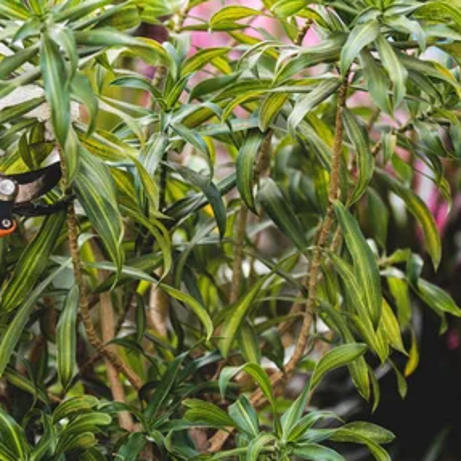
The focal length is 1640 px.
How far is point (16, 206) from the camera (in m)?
1.323
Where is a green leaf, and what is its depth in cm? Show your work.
Location: (60, 103)
Edge pixels: (45, 34), (73, 179)
Apparent span = √((73 − 45)² + (179 − 34)²) = 148 px
Physical span ≈ 10.2 cm
Depth = focal length × physical span ÷ apparent span = 1640 × 10.2 ÷ 148 = 113.0 cm
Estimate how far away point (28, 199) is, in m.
1.327
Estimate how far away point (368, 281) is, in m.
1.272
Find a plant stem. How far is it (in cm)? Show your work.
Location: (310, 275)
Edge pixels: (220, 448), (349, 79)
Apparent span = √((349 − 220)² + (448 − 79)²) = 391 px
Physical span ≈ 32.2 cm
Depth = focal length × physical span ÷ apparent span = 1640 × 32.2 ÷ 391 = 135.1 cm
